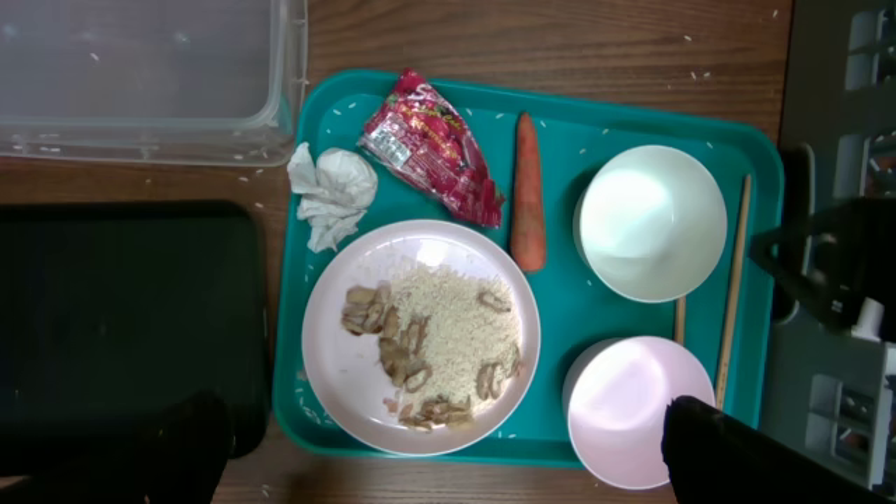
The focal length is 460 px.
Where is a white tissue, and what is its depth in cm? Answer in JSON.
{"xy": [333, 186], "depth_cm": 33.3}
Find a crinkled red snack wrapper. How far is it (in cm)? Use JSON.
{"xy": [417, 137], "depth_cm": 35.3}
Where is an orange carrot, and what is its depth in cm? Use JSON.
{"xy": [527, 231], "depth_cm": 35.6}
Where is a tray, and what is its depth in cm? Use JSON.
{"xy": [590, 130], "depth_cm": 38.7}
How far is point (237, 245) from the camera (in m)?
0.35
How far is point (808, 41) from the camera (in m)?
0.39
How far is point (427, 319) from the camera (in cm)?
36.3
